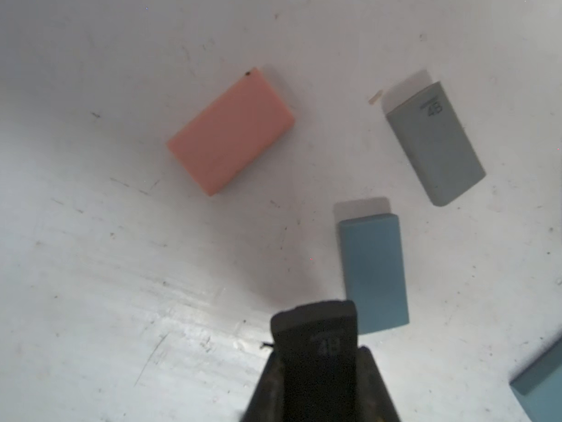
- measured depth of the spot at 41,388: 139 mm
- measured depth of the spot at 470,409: 149 mm
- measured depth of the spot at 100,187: 130 mm
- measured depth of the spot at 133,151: 128 mm
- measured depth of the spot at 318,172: 132 mm
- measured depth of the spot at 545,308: 144 mm
